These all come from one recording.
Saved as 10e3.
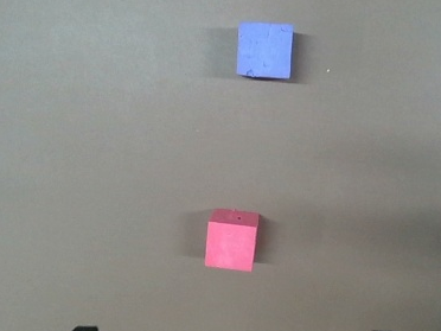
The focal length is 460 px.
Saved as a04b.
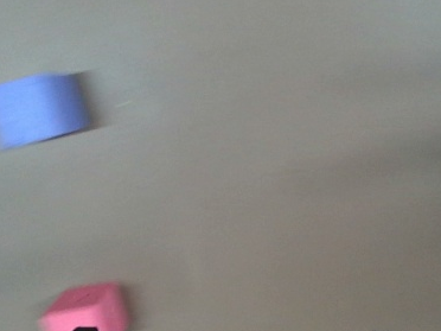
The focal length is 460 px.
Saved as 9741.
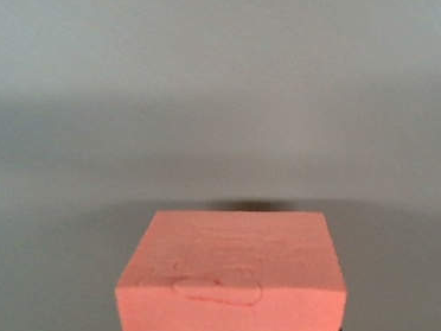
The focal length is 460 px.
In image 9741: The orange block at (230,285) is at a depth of 4.9 inches.
